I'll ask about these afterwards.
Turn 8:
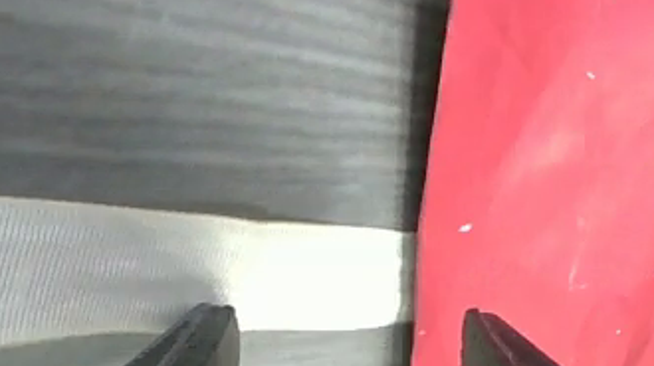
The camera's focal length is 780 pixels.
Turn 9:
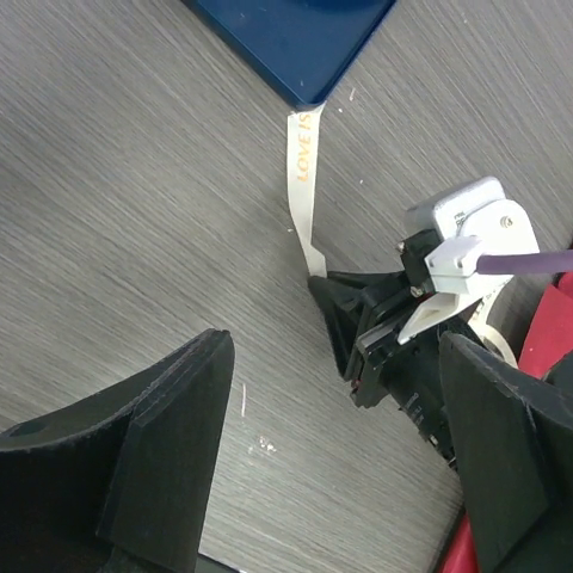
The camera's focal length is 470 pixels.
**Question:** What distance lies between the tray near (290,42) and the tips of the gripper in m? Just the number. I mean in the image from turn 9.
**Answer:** 0.267

